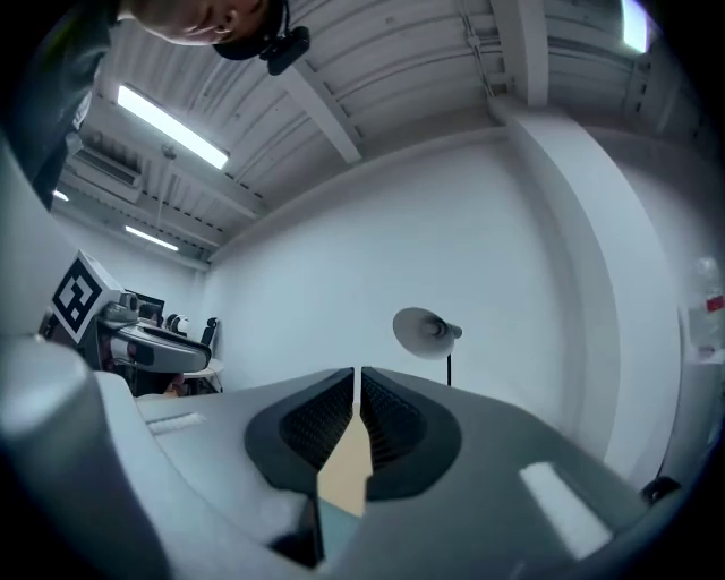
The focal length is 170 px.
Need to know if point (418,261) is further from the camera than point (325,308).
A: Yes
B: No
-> B
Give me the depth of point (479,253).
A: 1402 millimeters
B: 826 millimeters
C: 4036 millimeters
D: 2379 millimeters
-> B
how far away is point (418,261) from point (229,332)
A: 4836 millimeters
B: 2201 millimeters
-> B
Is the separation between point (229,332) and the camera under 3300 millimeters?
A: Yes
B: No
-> A
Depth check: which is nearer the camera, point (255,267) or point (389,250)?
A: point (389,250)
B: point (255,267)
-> A
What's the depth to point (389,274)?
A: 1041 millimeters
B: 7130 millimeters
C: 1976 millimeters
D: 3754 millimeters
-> A
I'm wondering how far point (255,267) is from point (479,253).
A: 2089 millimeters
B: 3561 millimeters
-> A
